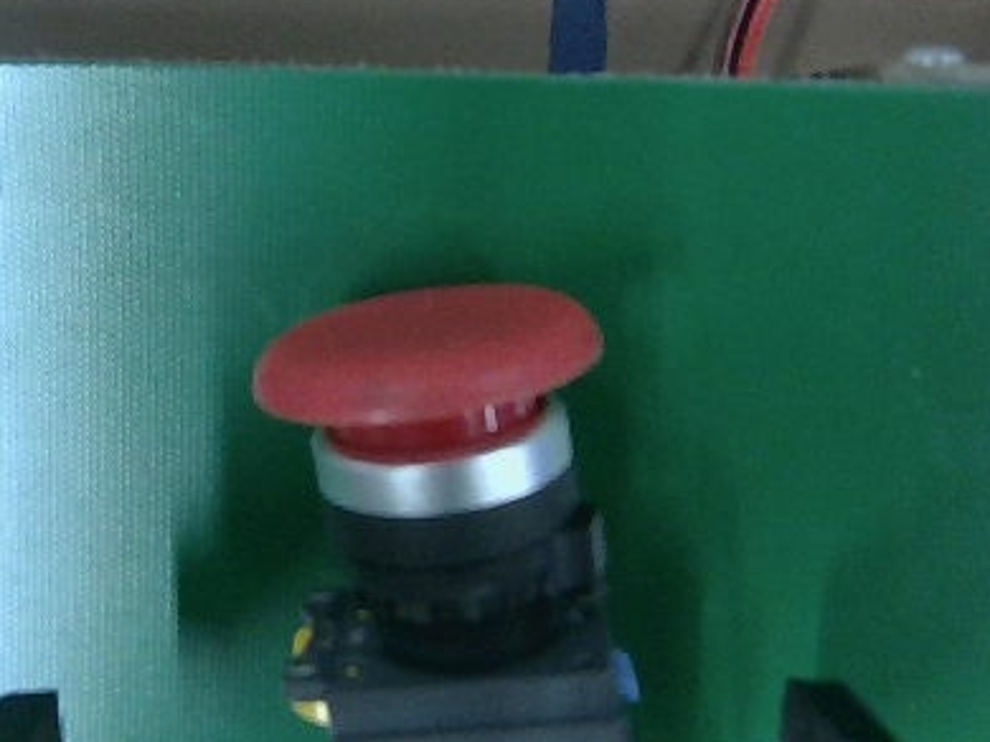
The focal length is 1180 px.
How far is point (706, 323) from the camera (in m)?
0.151
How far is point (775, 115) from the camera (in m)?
0.146
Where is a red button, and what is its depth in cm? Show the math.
Position in the image: (437, 374)
Endpoints: (254, 389), (598, 360)
Apparent size = √((598 − 254)² + (389 − 360)²) = 345 px
Actual size ≈ 4.2 cm
Depth = focal length × actual size ÷ apparent size = 1180 × 4.2 ÷ 345 = 14.4 cm
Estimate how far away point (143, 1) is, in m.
0.225
